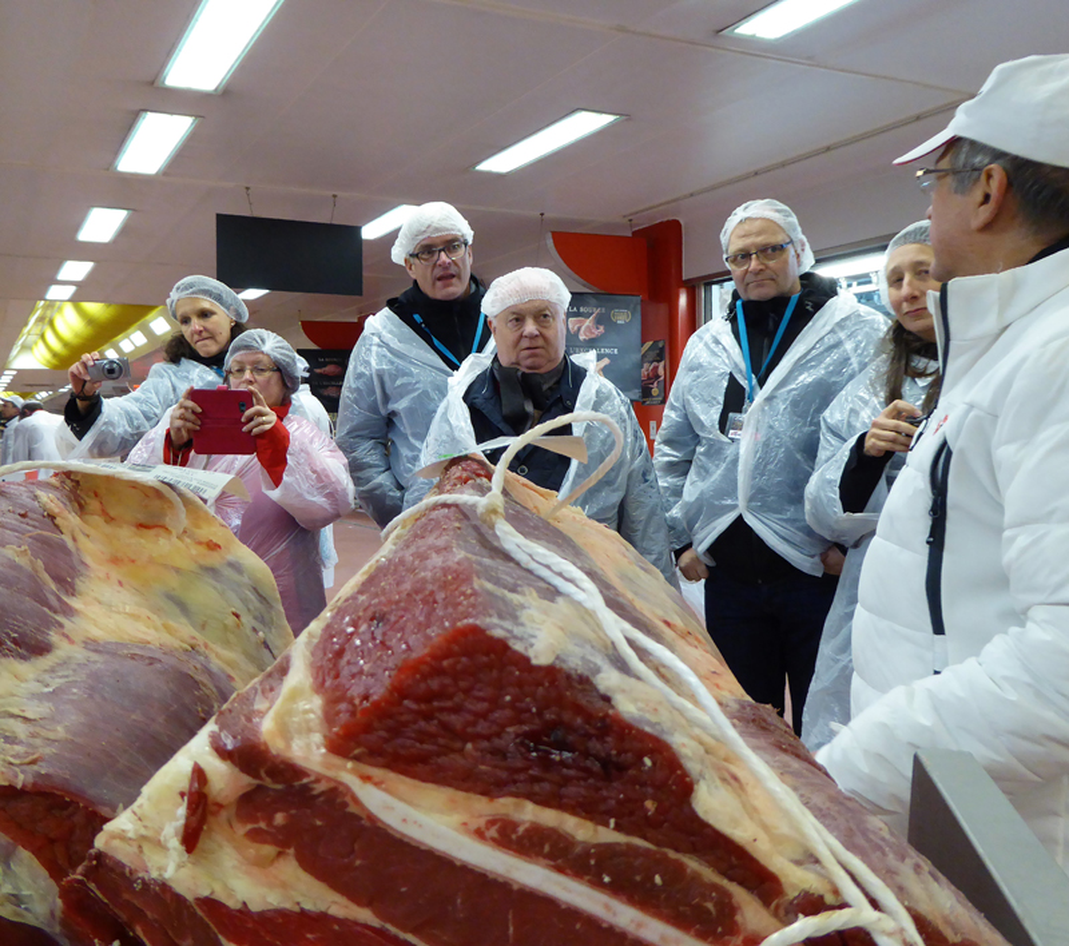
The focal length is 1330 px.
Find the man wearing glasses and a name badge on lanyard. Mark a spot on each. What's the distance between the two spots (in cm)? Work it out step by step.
Man wearing glasses: pixel (762, 449), depth ≈ 321.3 cm
Name badge on lanyard: pixel (750, 378), depth ≈ 329.9 cm
Gap across the image ≈ 17.8 cm
Depth gap = 329.9 − 321.3 = 8.6 cm
Total distance = √(gap across the image² + depth gap²) = √(17.8² + 8.6²) = 19.8 cm
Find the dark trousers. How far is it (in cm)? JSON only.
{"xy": [770, 632], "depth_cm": 325.0}
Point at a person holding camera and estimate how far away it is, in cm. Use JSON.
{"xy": [870, 457], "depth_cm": 286.6}
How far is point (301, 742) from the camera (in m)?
1.475
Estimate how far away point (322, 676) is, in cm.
149.1
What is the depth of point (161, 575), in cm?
186.2
